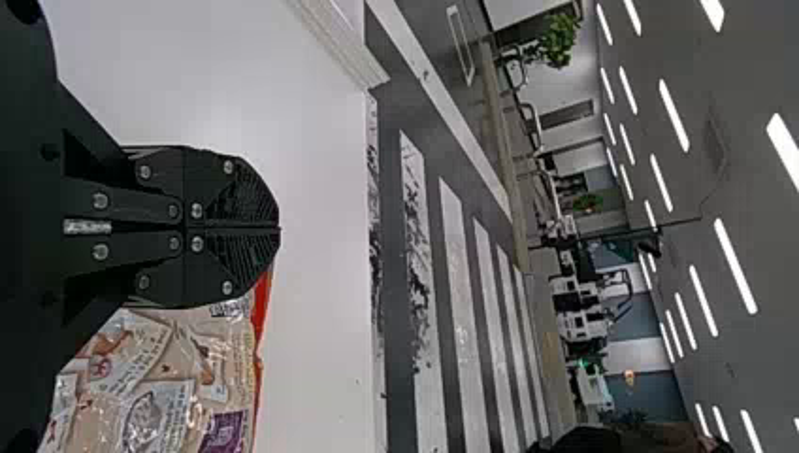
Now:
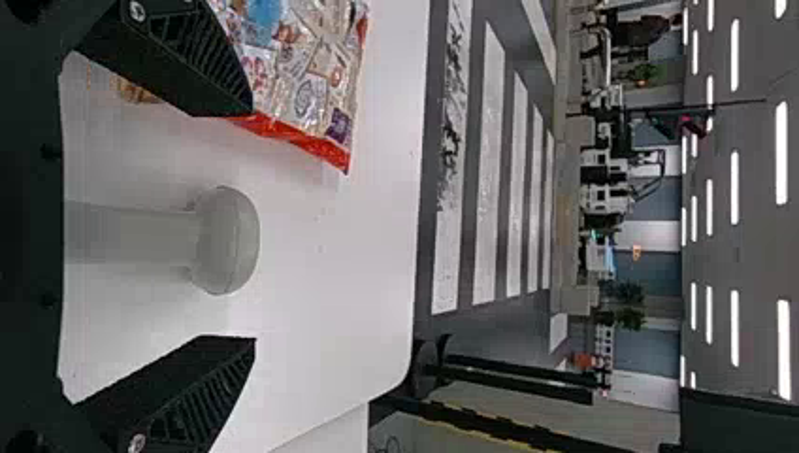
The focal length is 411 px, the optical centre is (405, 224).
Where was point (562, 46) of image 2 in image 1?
[512, 189]
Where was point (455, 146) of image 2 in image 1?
[424, 298]
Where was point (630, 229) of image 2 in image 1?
[615, 351]
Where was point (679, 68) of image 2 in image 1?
[617, 196]
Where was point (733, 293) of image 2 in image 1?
[743, 413]
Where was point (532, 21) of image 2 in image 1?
[481, 173]
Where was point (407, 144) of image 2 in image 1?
[353, 373]
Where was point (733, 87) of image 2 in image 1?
[669, 209]
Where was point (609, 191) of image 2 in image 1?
[586, 316]
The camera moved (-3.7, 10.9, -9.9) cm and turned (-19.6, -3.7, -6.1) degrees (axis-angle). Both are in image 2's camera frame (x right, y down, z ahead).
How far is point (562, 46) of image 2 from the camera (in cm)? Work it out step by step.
Match in image 1: (512, 189)
Lens distortion: small
Corrected for the turn = (512, 189) rotated by (19.6, 3.7, 6.1) degrees = (564, 50)
Shift in y = 50 - 46 = 4 px, too small to triangulate
Depth by eye ≈ 625.6 cm
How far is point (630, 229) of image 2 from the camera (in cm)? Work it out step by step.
Match in image 1: (615, 351)
Lens distortion: small
Corrected for the turn = (615, 351) rotated by (19.6, 3.7, 6.1) degrees = (630, 231)
Shift in y = 231 - 229 = 2 px, too small to triangulate
Depth by eye ≈ 1277.3 cm
